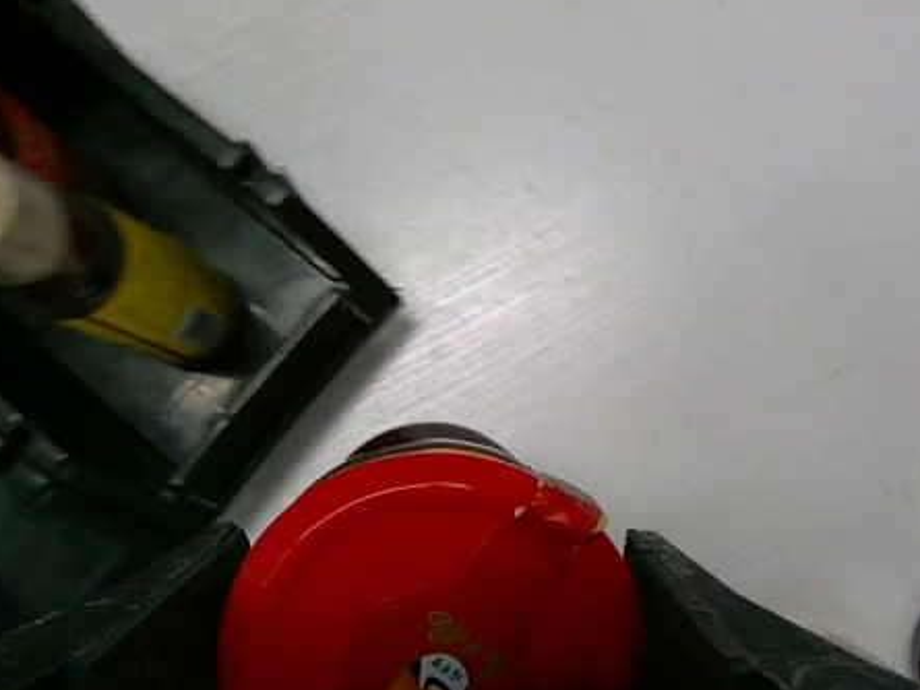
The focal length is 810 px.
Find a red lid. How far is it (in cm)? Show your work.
Position in the image: (433, 637)
Opposite edges: (220, 662), (641, 662)
Size in pixels = 641 - 220 = 421 px
True size ≈ 6.3 cm
Distance = focal length × true size / size in pixels = 810 × 6.3 / 421 = 12.1 cm
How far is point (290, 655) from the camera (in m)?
0.119
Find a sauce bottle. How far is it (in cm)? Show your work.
Position in the image: (120, 281)
Opposite edges: (37, 304), (89, 198)
Size in pixels = √((89 - 37)² + (304 - 198)²) = 118 px
True size ≈ 3.3 cm
Distance = focal length × true size / size in pixels = 810 × 3.3 / 118 = 22.7 cm
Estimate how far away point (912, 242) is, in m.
0.322
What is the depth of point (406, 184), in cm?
33.0
